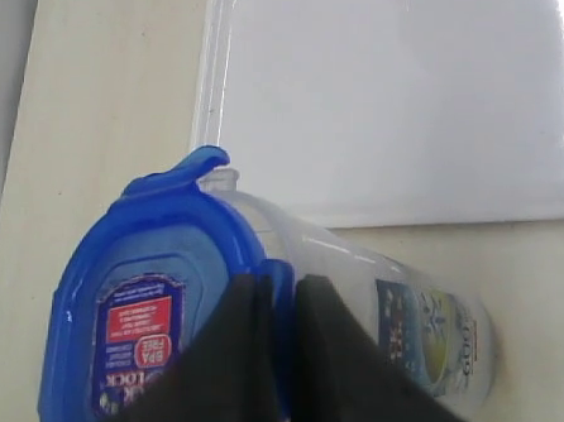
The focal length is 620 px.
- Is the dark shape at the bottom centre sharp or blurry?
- The dark shape at the bottom centre is blurry.
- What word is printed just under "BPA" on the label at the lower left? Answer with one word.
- Free
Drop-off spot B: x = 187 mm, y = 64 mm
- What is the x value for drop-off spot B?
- The x value for drop-off spot B is 187 mm.
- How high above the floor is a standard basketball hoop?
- About 3.05 metres (10 feet)
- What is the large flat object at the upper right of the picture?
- It looks like a shallow white tray.
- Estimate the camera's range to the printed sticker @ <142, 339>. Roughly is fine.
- 15 cm
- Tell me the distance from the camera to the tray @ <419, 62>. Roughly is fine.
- 33 cm
